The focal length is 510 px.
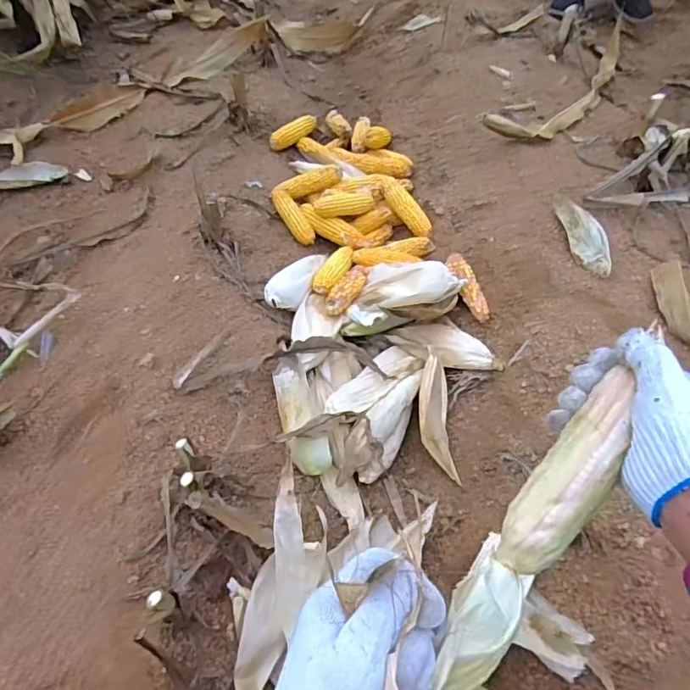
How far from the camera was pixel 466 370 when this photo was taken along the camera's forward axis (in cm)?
86.1

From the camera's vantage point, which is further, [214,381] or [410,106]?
[410,106]

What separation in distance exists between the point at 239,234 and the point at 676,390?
35.86 inches

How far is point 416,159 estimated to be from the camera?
1268 mm

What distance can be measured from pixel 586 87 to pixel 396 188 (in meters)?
0.600

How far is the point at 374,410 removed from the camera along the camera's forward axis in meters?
0.819

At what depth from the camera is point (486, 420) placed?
828mm

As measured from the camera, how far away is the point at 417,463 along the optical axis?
2.780 feet

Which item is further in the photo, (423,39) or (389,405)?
(423,39)

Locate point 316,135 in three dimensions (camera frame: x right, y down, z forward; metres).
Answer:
(-0.080, -0.591, 1.447)

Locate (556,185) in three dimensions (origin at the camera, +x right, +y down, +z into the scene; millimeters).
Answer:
(433, -327, 1052)

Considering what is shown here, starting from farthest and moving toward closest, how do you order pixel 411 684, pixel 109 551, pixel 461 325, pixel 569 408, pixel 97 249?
1. pixel 97 249
2. pixel 461 325
3. pixel 109 551
4. pixel 569 408
5. pixel 411 684

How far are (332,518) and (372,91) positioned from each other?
125.0 cm

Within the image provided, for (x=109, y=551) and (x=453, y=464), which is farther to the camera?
(x=453, y=464)

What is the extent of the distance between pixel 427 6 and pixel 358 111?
17.04 inches

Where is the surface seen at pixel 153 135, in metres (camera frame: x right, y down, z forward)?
(-0.475, -0.521, 1.276)

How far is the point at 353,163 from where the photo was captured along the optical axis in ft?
4.047

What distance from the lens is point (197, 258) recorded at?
99.3cm

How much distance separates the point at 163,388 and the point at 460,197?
726 millimetres

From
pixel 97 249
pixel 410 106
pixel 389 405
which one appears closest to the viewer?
pixel 389 405

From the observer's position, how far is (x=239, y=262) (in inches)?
40.43

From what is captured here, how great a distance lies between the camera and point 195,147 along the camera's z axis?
1216 mm

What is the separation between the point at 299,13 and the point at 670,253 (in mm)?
1482
